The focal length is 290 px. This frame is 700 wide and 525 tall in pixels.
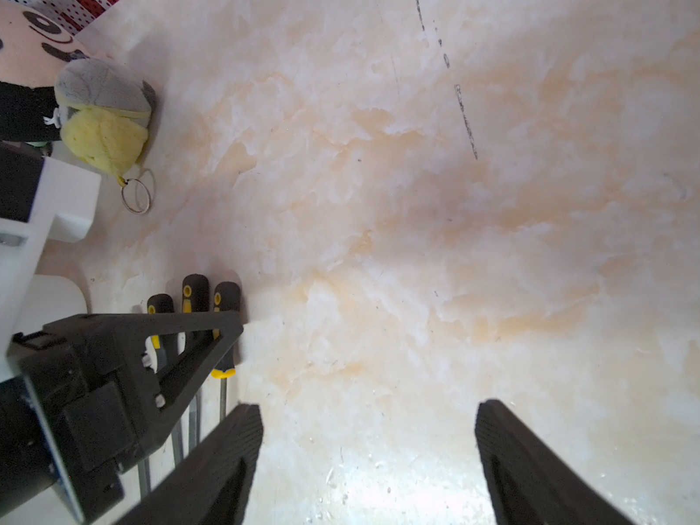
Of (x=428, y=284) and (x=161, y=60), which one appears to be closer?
(x=428, y=284)

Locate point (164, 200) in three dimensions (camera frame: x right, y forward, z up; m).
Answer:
(-0.161, 0.264, 0.051)

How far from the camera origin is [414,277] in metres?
0.17

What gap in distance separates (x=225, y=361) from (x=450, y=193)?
7.26 inches

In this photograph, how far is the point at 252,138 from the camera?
22.6 cm

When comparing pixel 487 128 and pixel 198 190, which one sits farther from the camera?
pixel 198 190

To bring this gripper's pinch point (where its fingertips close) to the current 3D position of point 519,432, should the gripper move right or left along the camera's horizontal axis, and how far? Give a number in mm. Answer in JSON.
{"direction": "right", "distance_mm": 39}

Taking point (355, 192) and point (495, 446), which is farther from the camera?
point (355, 192)

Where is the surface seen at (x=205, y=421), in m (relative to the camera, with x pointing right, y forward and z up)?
(-0.111, 0.234, -0.115)

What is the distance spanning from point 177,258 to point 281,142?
129 mm

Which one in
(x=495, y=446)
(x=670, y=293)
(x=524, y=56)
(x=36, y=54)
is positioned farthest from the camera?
(x=36, y=54)

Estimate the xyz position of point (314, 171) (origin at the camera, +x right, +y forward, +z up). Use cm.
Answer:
(-2.4, 20.2, 5.8)

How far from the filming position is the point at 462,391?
6.20 inches

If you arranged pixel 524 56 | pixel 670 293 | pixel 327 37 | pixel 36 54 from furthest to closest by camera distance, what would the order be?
pixel 36 54 > pixel 327 37 > pixel 524 56 > pixel 670 293

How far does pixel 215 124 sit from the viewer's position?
0.24m

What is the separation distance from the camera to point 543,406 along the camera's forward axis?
0.14 metres

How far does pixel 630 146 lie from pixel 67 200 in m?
0.26

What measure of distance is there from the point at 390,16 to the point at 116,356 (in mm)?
232

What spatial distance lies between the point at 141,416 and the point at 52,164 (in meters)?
0.12

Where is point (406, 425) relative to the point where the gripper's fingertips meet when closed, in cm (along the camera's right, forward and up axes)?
(2.8, 7.4, -3.8)

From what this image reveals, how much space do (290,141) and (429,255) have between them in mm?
125

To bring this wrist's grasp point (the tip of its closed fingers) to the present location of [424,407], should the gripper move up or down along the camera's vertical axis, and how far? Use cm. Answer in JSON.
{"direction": "down", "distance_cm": 2.7}

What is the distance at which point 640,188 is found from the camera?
5.08 inches

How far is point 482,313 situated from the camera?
0.15m

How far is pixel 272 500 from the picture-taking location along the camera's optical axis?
205 mm

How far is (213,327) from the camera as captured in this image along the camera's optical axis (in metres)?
0.19

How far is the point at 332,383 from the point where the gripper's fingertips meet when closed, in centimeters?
9.8
